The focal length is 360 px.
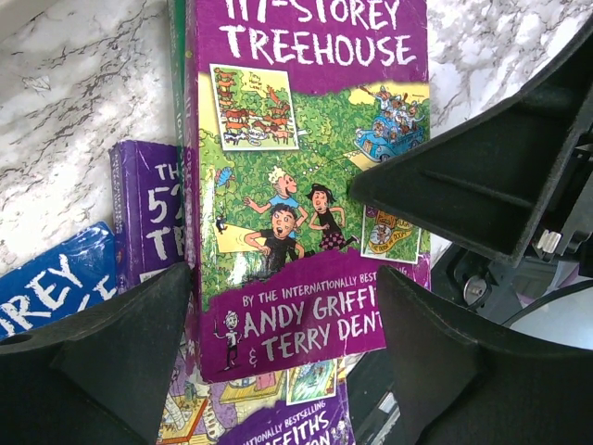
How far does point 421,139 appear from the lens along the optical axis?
205mm

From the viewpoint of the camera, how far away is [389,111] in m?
0.197

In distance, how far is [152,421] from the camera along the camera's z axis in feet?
0.358

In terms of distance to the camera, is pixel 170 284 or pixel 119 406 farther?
pixel 170 284

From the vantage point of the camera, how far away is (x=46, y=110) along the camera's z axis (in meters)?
0.185

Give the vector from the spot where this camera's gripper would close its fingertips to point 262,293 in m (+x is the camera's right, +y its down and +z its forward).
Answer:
(-0.009, 0.010, 0.009)

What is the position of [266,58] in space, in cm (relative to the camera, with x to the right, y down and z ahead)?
(-1.5, -7.8, 16.7)

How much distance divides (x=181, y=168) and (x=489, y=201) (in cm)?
14.1

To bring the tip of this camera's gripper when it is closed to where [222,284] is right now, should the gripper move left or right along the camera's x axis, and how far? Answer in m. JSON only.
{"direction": "left", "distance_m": 0.025}

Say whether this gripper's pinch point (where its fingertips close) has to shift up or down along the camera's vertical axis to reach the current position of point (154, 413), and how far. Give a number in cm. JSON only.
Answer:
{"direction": "down", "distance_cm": 3.8}

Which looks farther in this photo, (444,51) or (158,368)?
(444,51)

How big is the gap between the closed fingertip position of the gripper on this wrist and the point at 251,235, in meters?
0.023

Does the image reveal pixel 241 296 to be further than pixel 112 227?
No

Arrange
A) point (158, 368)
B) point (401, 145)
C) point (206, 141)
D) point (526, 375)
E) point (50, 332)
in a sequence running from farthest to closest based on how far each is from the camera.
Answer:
point (401, 145), point (206, 141), point (158, 368), point (50, 332), point (526, 375)

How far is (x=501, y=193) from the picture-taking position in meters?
0.148

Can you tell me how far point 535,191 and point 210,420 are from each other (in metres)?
0.183

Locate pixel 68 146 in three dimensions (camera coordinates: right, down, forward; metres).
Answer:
(-0.122, -0.043, 0.190)

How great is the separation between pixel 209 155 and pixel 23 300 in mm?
103

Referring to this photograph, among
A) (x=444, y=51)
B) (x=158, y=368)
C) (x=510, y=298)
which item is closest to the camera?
(x=158, y=368)

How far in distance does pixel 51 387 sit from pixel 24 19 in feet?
0.610

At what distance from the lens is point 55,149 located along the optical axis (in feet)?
0.615

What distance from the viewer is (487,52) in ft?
1.078

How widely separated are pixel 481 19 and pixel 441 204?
0.257 m

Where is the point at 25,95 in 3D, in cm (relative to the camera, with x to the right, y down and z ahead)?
(-13.8, -6.6, 18.0)

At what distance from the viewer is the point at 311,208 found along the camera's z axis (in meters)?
0.173

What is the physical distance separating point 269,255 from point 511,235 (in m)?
0.103

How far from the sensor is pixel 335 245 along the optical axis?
0.177 meters
